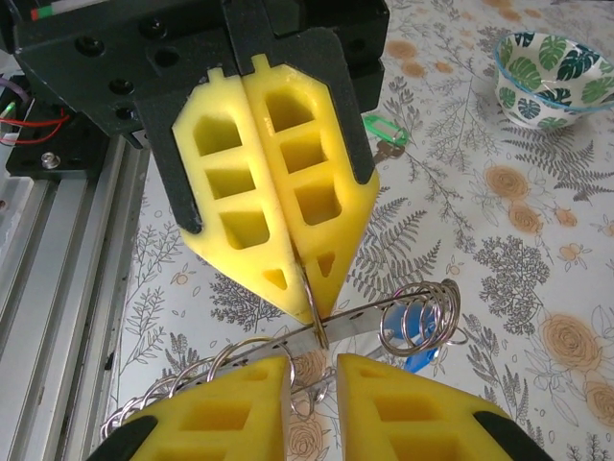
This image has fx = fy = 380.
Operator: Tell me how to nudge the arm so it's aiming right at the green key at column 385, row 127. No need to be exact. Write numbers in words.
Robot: eight centimetres to the right and one centimetre up
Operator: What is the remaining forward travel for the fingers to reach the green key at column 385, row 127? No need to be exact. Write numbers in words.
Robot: thirty-one centimetres
